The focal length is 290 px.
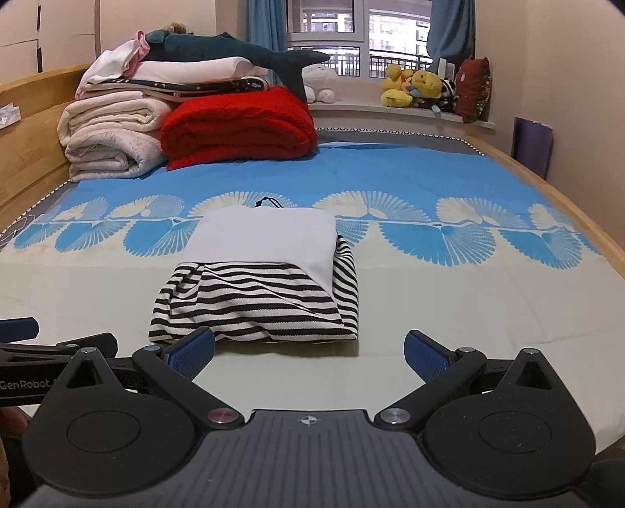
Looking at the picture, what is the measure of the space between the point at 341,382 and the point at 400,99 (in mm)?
1429

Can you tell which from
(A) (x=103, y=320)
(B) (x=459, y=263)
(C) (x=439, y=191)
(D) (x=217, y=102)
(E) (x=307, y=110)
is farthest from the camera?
(E) (x=307, y=110)

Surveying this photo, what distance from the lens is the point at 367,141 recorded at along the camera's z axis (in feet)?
3.833

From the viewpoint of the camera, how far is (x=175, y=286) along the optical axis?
1.202ft

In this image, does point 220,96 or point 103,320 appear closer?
point 103,320

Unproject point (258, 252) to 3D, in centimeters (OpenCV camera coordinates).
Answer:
(-7.0, -1.7, 40.3)

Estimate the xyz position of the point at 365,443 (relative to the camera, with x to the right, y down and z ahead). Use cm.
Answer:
(1.1, 3.5, 4.9)

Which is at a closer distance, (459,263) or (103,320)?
(103,320)

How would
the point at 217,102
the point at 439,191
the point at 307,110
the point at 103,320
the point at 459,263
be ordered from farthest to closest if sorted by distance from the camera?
the point at 307,110
the point at 217,102
the point at 439,191
the point at 459,263
the point at 103,320

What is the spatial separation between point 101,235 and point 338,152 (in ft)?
2.799

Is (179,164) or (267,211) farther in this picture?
(179,164)

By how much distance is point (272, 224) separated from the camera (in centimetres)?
45.6

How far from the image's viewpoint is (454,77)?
1.346 metres

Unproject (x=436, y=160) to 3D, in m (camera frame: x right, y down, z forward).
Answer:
(0.480, -0.394, 0.986)

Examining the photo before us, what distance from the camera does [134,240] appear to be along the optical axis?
590 mm

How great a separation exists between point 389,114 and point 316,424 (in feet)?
4.996

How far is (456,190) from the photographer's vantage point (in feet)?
2.488

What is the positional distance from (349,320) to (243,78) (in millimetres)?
987

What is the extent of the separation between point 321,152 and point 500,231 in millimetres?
717

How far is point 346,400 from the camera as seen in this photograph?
0.290 m

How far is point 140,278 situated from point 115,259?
126mm

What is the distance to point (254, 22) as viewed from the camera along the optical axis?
58.01 inches

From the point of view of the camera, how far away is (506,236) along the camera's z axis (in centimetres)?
55.6
